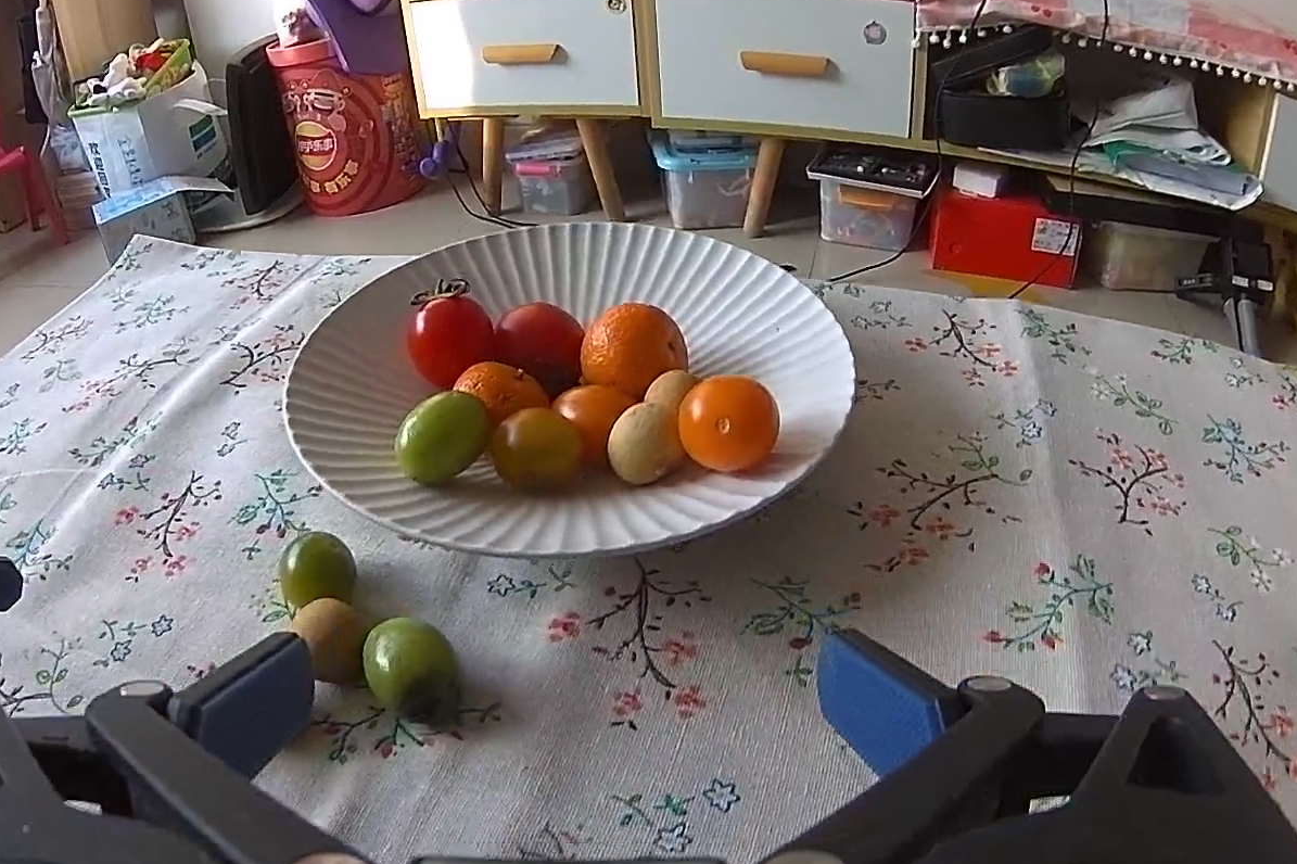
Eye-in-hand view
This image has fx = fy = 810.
(1) Rotate this picture by 180°. Which side is the green oval fruit at <441, 436> on relative to the orange tomato at <730, 422>, right or left?
Solution: right
(2) Sweeping across the picture rightward, which of the orange tomato at <730, 422> or the green oval fruit at <441, 436> gets touched first?
Solution: the green oval fruit
